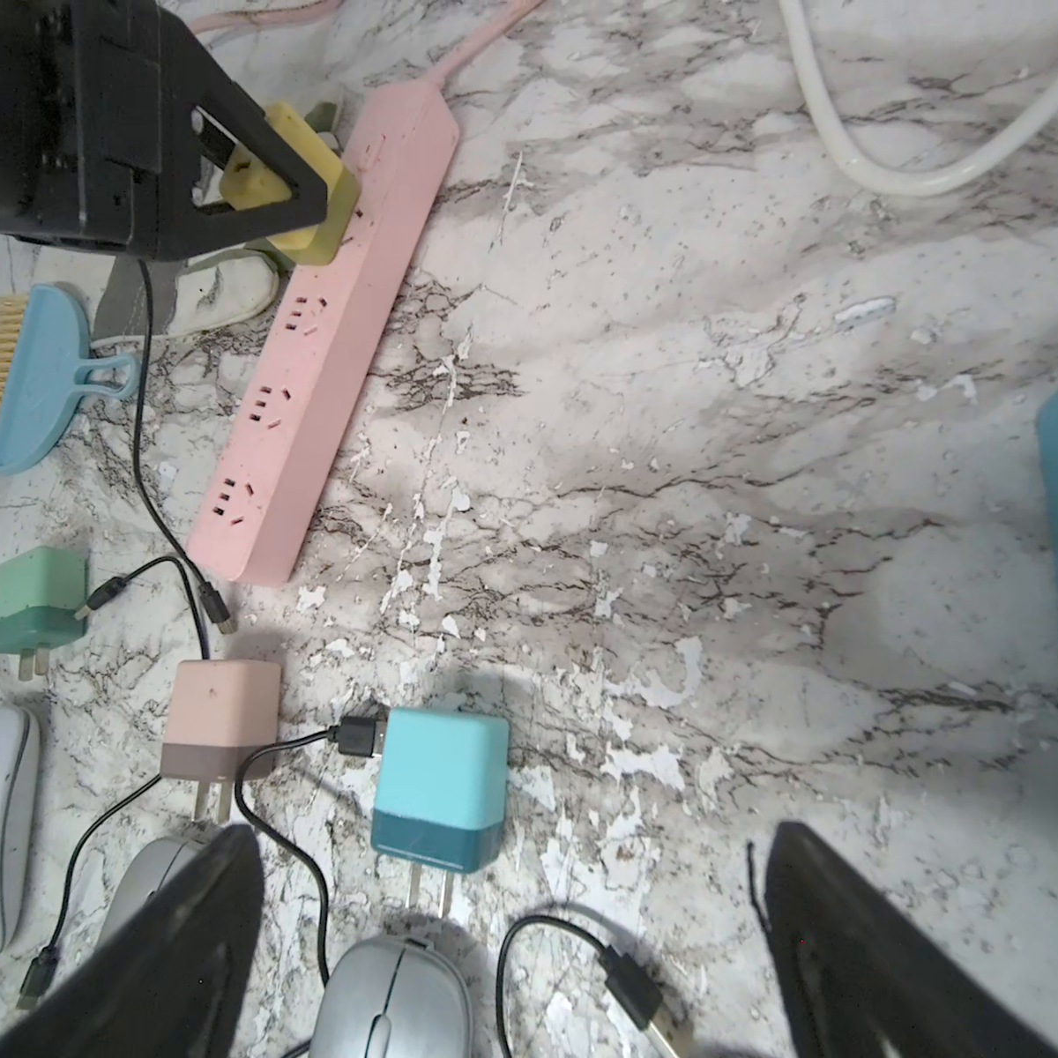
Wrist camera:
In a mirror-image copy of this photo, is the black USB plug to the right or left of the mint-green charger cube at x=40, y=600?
left
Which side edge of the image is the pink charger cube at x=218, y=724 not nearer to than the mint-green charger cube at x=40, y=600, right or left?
left
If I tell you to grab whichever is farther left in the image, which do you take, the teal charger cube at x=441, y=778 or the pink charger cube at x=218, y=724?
the pink charger cube
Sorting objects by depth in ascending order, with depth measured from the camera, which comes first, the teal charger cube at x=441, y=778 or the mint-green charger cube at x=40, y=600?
the teal charger cube
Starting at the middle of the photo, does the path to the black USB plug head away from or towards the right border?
away from
